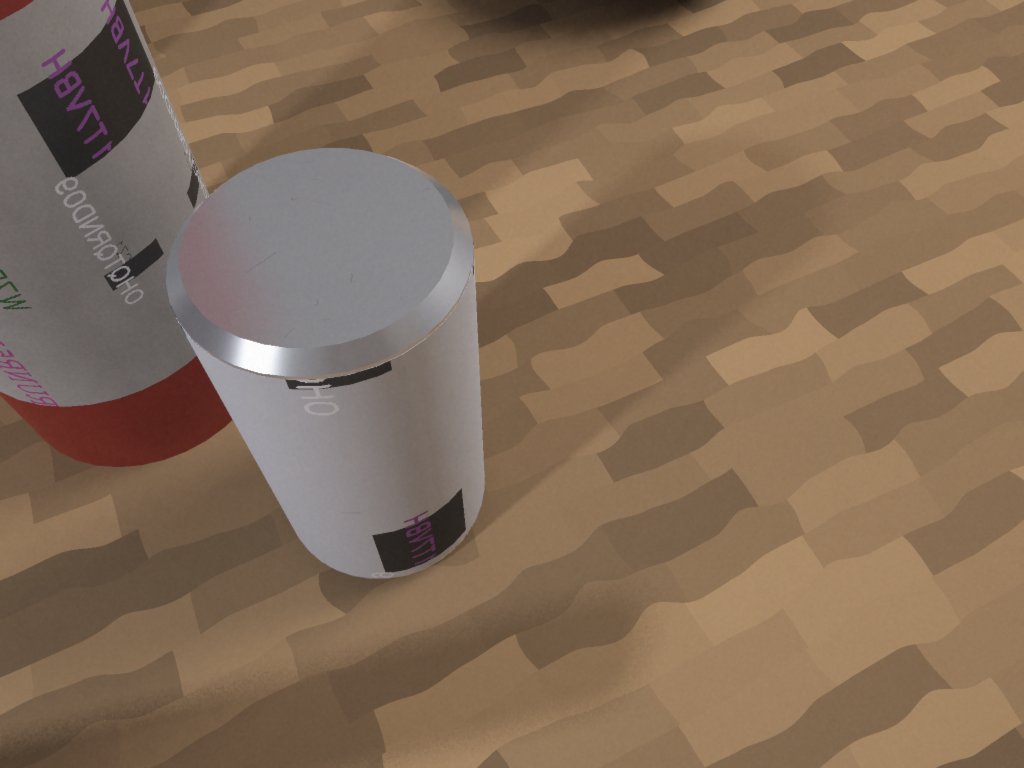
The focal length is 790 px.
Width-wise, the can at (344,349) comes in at 0.065 meters.
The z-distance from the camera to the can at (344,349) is 0.154 meters.
